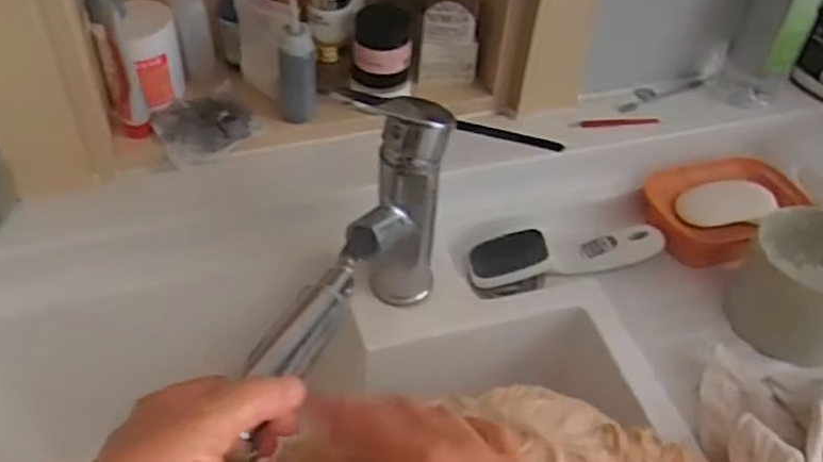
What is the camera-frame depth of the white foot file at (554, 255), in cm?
66.2
